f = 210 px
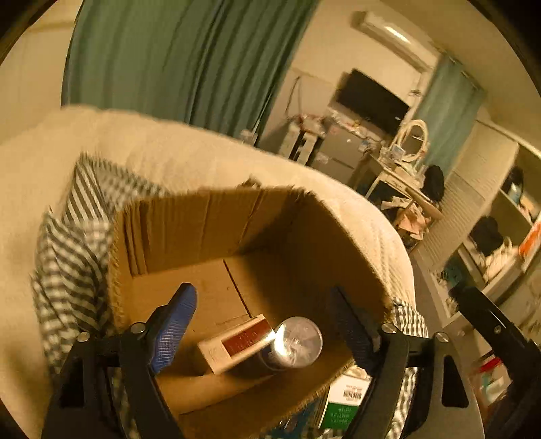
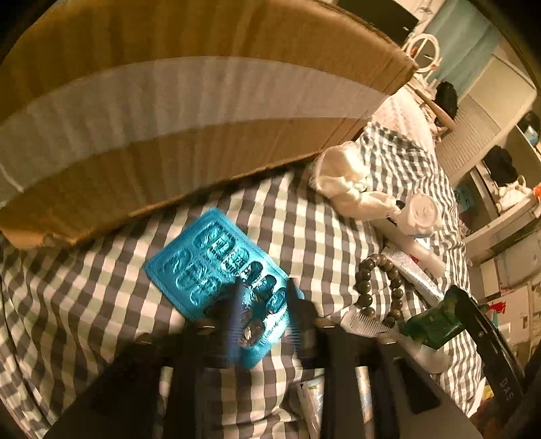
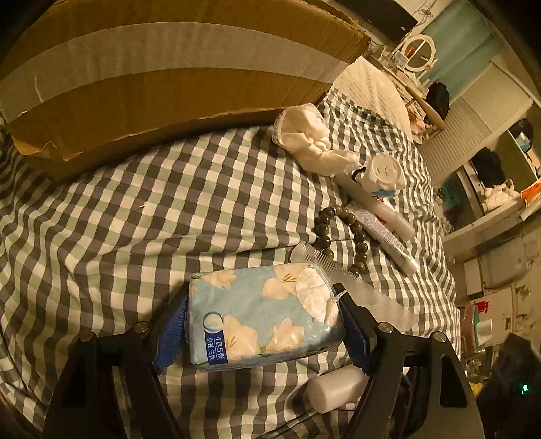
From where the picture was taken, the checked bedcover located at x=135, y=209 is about 0.128 metres away.
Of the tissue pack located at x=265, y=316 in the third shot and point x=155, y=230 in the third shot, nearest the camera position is the tissue pack located at x=265, y=316 in the third shot.
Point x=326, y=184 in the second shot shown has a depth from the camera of 0.168 metres.
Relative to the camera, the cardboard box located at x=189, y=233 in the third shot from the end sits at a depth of 0.261 metres.
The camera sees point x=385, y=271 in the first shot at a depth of 0.439 metres.
